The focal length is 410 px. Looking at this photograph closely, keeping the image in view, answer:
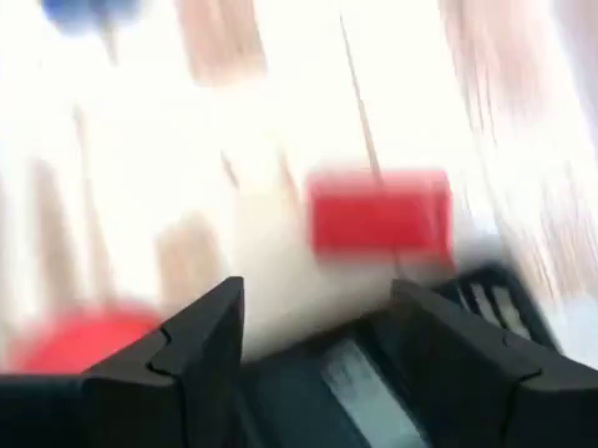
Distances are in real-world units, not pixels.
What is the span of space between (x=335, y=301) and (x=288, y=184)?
0.064m

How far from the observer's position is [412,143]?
0.194m

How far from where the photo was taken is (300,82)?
0.688ft

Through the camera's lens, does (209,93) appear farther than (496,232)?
Yes

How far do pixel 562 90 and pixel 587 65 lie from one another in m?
0.013

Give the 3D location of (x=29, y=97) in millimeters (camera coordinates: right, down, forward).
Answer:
(-180, -84, 259)

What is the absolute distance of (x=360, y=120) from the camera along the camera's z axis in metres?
0.201

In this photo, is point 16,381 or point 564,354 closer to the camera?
point 16,381

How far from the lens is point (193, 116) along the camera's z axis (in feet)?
0.740

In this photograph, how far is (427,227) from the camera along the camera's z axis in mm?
184

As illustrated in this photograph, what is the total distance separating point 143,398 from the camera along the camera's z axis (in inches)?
1.79

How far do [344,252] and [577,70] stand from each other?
127 mm

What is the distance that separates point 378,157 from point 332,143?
0.024 meters

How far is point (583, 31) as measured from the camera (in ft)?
0.582

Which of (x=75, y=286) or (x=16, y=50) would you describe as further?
(x=16, y=50)

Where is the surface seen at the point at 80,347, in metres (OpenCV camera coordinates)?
(-0.117, 0.066, 0.208)

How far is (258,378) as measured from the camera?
0.203 meters
